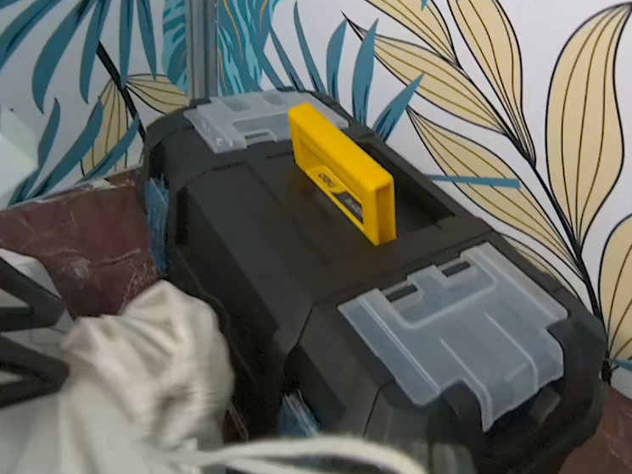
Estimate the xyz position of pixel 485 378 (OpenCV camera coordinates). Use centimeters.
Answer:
(9.6, 7.3, 32.0)

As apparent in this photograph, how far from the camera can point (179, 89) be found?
2.954 ft

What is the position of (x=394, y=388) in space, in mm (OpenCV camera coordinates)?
(44, 74, 317)

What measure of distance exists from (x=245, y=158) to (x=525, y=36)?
0.919ft

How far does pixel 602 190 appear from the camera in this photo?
1.650 feet

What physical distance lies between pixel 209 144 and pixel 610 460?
1.422 ft

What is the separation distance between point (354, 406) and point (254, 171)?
8.56 inches

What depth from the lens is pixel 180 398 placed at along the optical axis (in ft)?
1.09

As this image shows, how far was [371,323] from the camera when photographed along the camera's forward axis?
0.35 m

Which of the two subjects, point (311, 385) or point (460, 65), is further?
point (460, 65)

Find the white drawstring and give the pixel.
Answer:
(349, 448)

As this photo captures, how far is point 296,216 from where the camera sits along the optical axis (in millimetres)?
435

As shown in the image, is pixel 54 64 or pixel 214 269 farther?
pixel 54 64

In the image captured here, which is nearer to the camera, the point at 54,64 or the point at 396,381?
the point at 396,381

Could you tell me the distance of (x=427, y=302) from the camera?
36.6 cm

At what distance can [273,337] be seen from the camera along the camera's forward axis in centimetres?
37.8

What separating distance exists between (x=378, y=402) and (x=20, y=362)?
0.17 meters

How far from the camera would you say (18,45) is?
724 mm
